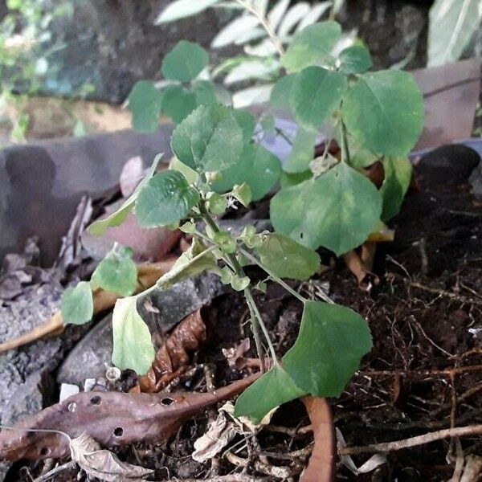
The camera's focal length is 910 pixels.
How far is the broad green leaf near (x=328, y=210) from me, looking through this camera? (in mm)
486 millimeters
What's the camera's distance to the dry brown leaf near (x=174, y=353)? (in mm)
490 millimeters
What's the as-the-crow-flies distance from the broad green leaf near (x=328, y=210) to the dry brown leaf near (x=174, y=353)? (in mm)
113 millimeters
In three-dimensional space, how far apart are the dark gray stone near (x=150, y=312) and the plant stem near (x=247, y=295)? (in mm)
97 millimeters
